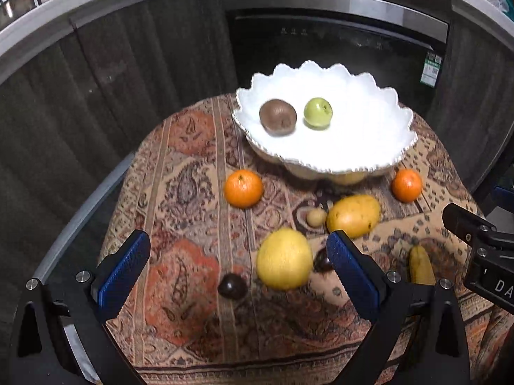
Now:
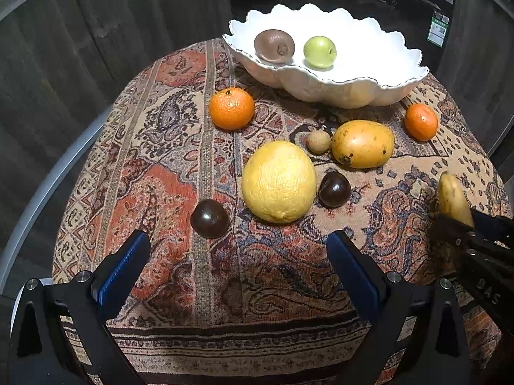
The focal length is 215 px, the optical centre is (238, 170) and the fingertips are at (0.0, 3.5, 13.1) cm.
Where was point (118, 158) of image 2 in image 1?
[144, 227]
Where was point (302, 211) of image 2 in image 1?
[301, 281]
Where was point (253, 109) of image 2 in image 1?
[261, 188]
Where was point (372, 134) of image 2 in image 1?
[360, 213]
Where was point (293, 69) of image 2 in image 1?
[297, 165]
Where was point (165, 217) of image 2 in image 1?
[195, 283]
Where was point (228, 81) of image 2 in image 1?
[236, 153]
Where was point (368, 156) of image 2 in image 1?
[355, 231]
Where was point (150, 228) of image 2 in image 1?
[183, 292]
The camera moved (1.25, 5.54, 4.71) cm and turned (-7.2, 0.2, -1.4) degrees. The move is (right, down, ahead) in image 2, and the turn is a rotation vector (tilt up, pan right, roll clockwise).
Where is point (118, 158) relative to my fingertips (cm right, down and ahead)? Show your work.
In image 1: (144, 227)
Lens distortion: too large to triangulate
Depth ≈ 22.5 cm
Right of the camera ≈ -14.2 cm
Down from the camera ≈ -1.4 cm
Offset = (right, down, depth) − fingertips = (-14.2, -1.4, 22.5) − (0.0, 3.5, 13.1) = (-14.2, -4.9, 9.4) cm
Would closing now pinch that exact spot? no
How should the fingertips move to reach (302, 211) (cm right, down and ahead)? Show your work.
In image 1: (301, 281)
Lens distortion: too large to triangulate
Depth ≈ 13.8 cm
Right of the camera ≈ 4.3 cm
Down from the camera ≈ 2.8 cm
Offset = (right, down, depth) − fingertips = (4.3, 2.8, 13.8) − (0.0, 3.5, 13.1) = (4.3, -0.7, 0.7) cm
Would closing now pinch that exact spot? maybe
